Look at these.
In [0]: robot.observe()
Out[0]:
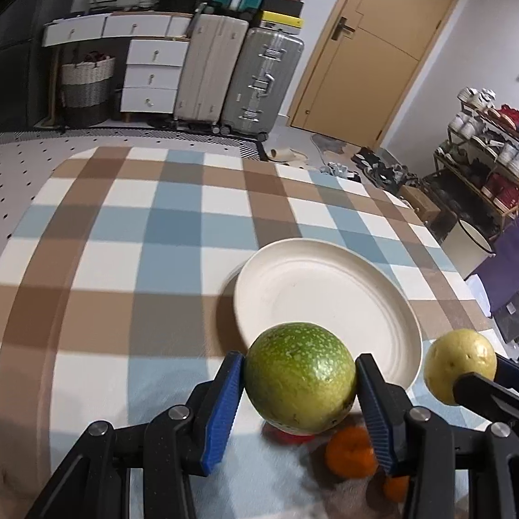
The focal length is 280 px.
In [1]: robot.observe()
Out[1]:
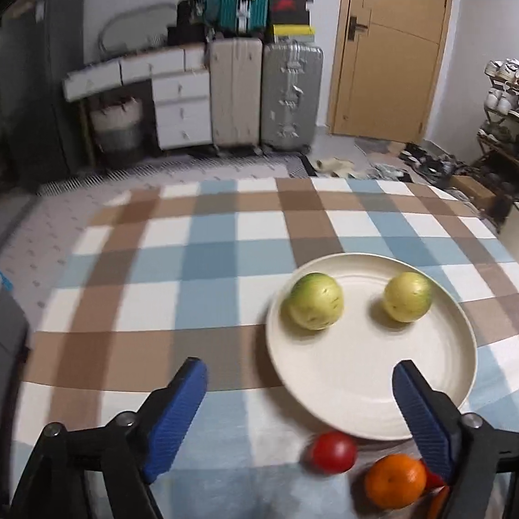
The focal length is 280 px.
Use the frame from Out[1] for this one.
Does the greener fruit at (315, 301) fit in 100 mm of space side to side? Yep
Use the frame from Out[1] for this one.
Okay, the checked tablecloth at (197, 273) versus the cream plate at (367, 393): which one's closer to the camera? The cream plate
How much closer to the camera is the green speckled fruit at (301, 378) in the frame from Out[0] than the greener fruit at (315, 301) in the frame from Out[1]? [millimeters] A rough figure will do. 121 mm
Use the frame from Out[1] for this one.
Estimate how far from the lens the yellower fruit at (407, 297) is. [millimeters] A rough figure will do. 249 mm
